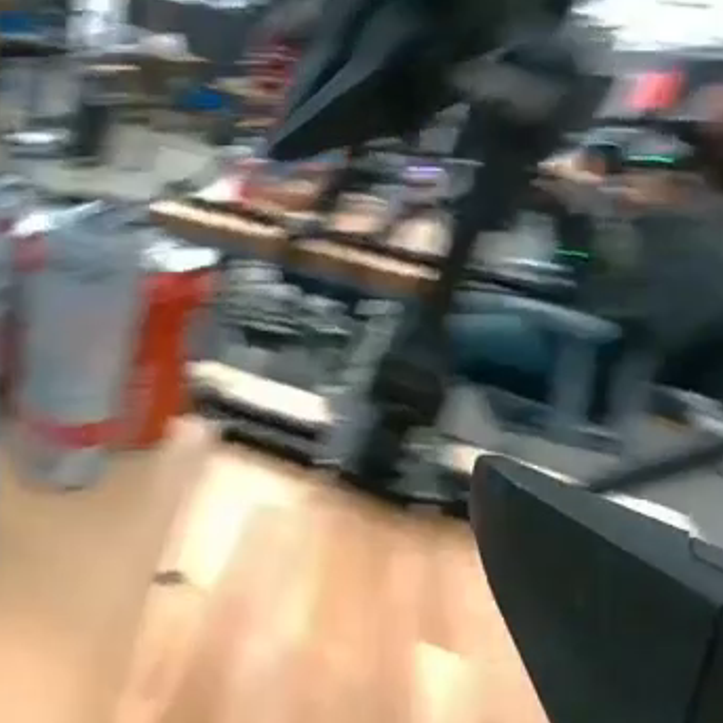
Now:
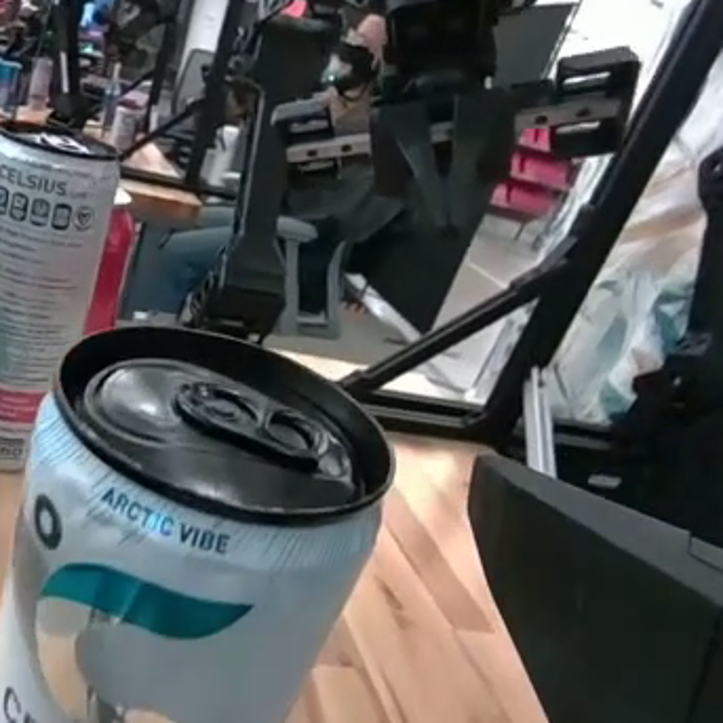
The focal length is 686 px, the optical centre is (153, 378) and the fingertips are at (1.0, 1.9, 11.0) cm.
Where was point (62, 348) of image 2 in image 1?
[90, 388]
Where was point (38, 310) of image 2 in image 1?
[69, 354]
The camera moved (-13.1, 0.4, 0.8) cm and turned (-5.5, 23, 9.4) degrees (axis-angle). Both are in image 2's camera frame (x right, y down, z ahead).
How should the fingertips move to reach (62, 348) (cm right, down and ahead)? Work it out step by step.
In image 1: (90, 388)
Lens distortion: small
Without the rotation = (90, 388) rotated by (5.5, -23, -9.4) degrees = (-218, 355)
Disparity in x = -218 - 62 = -280 px
Pixels from centre = -218 - 153 = -371 px
Depth = (focal length * move right - pixels from centre * move ahead) / disparity = (686 * (-13.1) - (-371) * 0.8) / (-280) = (-8986.6 - (-296.8)) / (-280) = -8689.8 / (-280) = 31.0 cm
Right of the camera = (x - centre x) * depth / focal length = (62 - 153) * 31.0 / 686 = -4.1 cm
Down from the camera = (y - centre y) * depth / focal length = (348 - 378) * 31.0 / 686 = -1.4 cm
Offset = (right, down, depth) - fingertips = (-4.1, -1.4, 31.0) - (1.0, 1.9, 11.0) = (-5.1, -3.3, 20.0) cm
Between the fingers? no
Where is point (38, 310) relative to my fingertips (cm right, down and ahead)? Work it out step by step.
In image 1: (69, 354)
Lens distortion: small
Without the rotation = (69, 354) rotated by (5.5, -23, -9.4) degrees = (-253, 320)
Disparity in x = -253 - 38 = -291 px
Pixels from centre = -253 - 153 = -406 px
Depth = (focal length * move right - pixels from centre * move ahead) / disparity = (686 * (-13.1) - (-406) * 0.8) / (-291) = (-8986.6 - (-324.8)) / (-291) = -8661.8 / (-291) = 29.8 cm
Right of the camera = (x - centre x) * depth / focal length = (38 - 153) * 29.8 / 686 = -5.0 cm
Down from the camera = (y - centre y) * depth / focal length = (310 - 378) * 29.8 / 686 = -3.0 cm
Offset = (right, down, depth) - fingertips = (-5.0, -3.0, 29.8) - (1.0, 1.9, 11.0) = (-6.0, -4.9, 18.8) cm
Between the fingers? no
